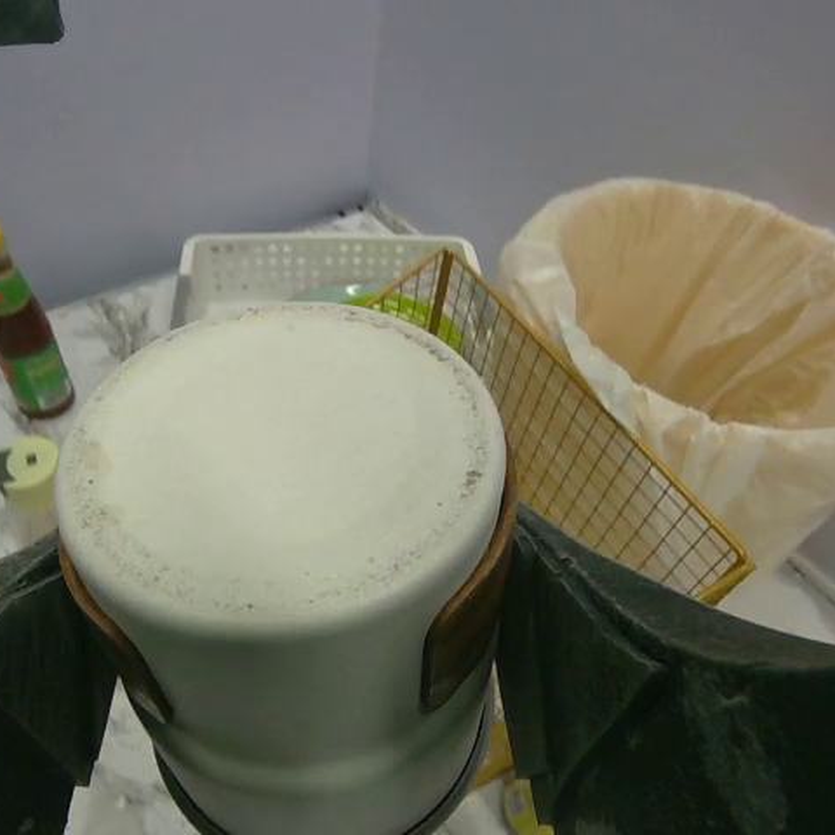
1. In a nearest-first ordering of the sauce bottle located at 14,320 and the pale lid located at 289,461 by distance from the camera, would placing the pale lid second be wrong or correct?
Wrong
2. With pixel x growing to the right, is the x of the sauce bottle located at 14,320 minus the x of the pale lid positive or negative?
Negative
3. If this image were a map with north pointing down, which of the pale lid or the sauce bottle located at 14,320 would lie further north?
The pale lid
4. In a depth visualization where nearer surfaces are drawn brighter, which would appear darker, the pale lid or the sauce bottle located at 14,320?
The sauce bottle
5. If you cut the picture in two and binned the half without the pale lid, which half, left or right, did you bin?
Right
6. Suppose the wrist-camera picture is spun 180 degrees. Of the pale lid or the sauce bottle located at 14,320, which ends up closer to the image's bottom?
The sauce bottle
